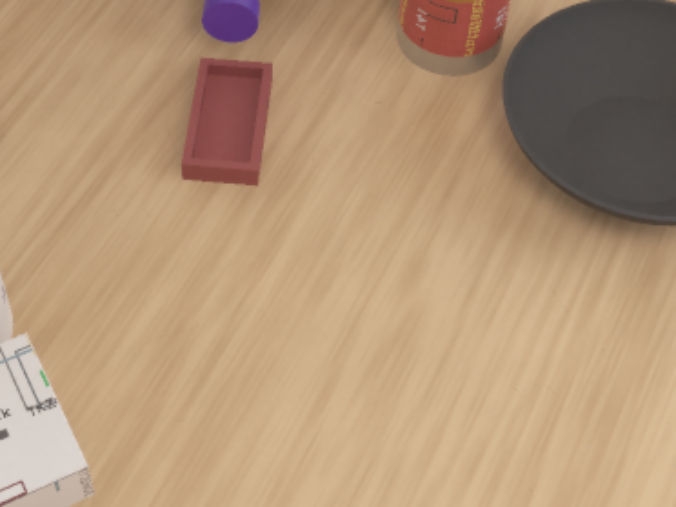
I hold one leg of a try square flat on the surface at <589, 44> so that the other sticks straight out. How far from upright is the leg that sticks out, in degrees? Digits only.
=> 45
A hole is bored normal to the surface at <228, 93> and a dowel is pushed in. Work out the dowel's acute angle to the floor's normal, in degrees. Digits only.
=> 0
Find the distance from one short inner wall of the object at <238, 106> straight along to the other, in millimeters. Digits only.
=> 64
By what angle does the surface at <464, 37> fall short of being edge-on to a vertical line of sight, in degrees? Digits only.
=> 0
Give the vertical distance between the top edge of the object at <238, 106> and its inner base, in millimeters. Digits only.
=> 8
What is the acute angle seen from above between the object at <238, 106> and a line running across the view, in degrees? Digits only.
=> 86
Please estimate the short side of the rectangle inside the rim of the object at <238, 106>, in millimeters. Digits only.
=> 30
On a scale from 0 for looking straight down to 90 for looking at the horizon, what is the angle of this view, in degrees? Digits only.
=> 35
